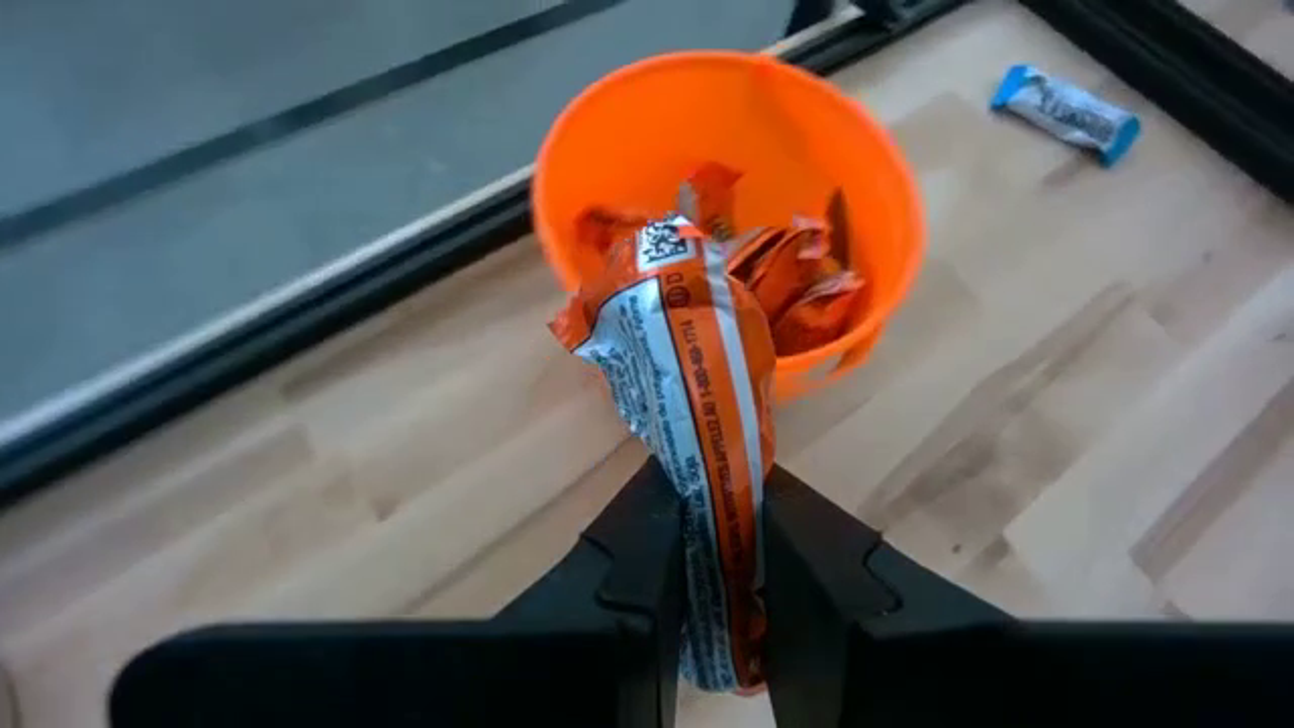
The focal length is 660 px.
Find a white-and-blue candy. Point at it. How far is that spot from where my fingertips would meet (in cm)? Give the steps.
Where the fingertips would meet: pixel (713, 484), depth: about 11.0 cm
White-and-blue candy: pixel (1084, 120), depth: about 41.7 cm
Ahead = object depth - fingertip depth = 41.7 - 11.0 = 30.7 cm
Right of the fingertips: about 26.8 cm
Down from the fingertips: about -18.0 cm
Straight-line distance = sqrt(ahead^2 + right^2 + down^2) = sqrt(30.7^2 + 26.8^2 + (-18.0)^2) = 44.6 cm
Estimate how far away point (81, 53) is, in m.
1.52
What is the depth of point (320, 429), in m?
0.31
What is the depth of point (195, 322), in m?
1.28
